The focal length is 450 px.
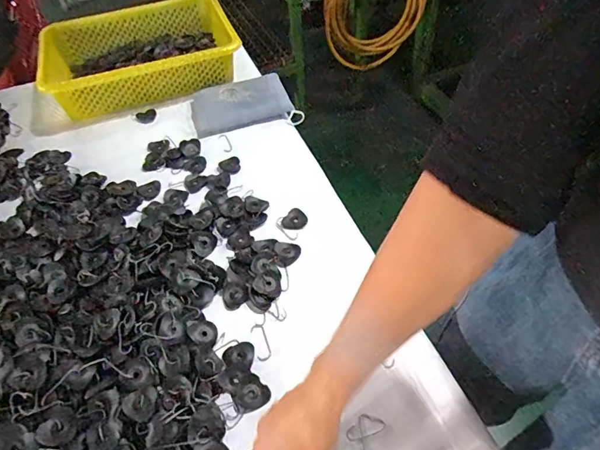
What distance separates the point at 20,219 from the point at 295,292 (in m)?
0.41

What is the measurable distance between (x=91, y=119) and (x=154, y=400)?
543mm

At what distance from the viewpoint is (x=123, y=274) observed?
551 mm

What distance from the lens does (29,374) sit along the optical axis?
469 millimetres

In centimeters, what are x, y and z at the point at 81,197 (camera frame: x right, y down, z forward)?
(-32.1, -4.0, 65.2)

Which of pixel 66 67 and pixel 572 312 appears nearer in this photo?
pixel 572 312

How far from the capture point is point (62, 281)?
552mm

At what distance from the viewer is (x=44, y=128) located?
2.606 feet

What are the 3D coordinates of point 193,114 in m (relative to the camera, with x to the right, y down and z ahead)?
(-0.189, -0.196, 0.782)

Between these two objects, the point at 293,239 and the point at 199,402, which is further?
the point at 293,239

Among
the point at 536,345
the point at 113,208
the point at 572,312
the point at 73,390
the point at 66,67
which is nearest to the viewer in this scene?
the point at 572,312

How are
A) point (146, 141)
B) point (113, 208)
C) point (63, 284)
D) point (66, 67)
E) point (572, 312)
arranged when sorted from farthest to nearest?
point (66, 67) > point (146, 141) > point (113, 208) > point (63, 284) > point (572, 312)

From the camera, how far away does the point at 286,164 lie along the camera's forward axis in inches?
27.89

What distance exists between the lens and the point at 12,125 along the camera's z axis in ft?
2.60

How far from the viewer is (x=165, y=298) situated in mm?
537

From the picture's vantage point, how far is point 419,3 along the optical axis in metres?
1.55

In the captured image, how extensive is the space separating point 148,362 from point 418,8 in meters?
1.52

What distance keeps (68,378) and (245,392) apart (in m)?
0.19

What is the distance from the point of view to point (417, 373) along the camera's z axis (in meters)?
0.49

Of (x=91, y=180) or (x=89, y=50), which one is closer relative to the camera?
(x=91, y=180)

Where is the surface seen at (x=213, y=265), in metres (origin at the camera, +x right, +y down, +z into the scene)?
(-0.112, 0.053, 0.581)

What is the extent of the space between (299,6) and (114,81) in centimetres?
91.1

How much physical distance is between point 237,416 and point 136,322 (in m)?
0.16
